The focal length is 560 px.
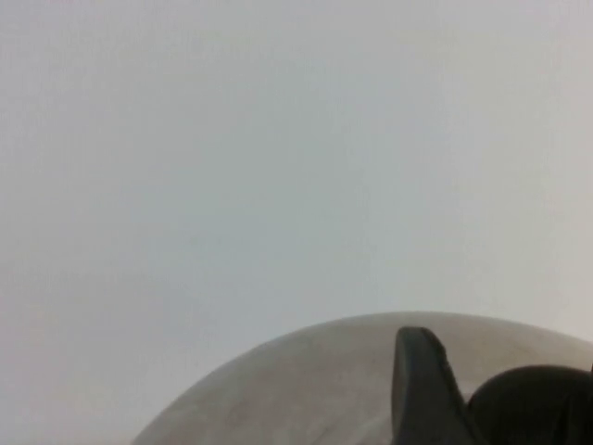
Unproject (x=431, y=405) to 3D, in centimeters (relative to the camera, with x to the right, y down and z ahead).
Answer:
(2.0, 2.5, 8.0)

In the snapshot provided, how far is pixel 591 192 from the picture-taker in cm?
39.9

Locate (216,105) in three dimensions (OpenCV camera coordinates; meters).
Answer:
(-0.042, -0.068, 0.304)

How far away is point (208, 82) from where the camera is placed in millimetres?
298

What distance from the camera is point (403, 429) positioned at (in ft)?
0.24

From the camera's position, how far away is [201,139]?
30.6 cm

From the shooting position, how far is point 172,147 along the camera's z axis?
0.30m

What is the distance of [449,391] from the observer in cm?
8.5

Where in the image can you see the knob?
[538, 409]

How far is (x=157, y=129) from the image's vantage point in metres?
0.30

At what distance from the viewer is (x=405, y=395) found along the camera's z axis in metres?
0.08
